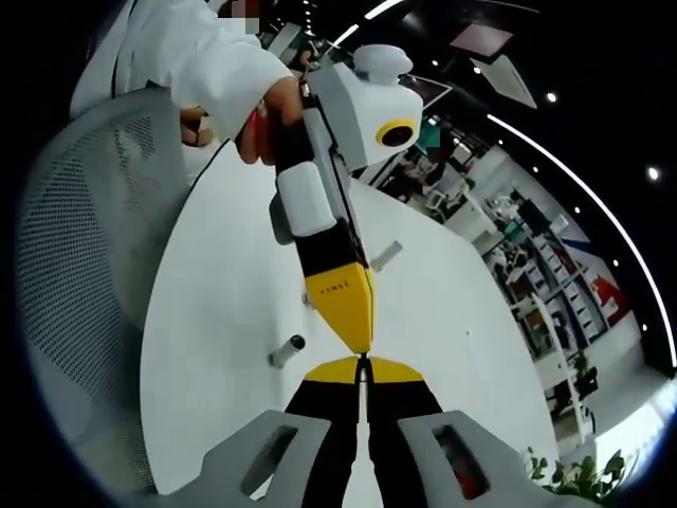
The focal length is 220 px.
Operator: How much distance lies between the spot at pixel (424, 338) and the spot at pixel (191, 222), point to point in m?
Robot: 0.407 meters
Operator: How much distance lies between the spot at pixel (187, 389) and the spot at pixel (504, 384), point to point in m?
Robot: 0.657 meters
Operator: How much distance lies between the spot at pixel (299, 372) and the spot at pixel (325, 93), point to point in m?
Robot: 0.242 meters
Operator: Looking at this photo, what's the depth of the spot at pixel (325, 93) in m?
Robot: 0.101 meters
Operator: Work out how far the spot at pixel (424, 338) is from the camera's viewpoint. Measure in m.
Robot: 0.366 meters
